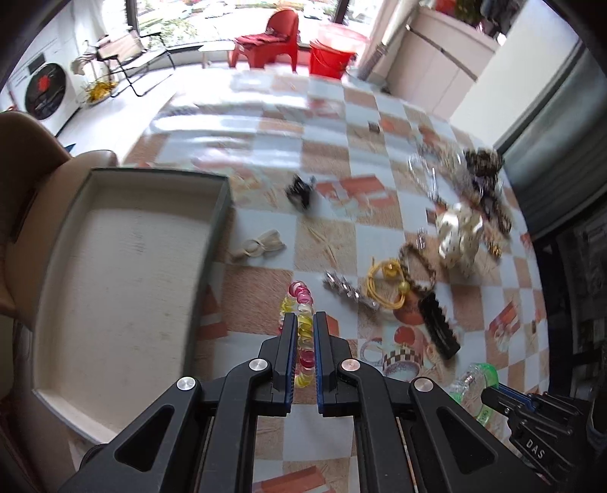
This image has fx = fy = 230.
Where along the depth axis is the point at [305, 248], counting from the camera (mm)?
237 mm from the camera.
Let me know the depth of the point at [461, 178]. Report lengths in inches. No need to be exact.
Estimated at 13 in.
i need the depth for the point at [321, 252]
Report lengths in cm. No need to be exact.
Somewhere near 24 cm.
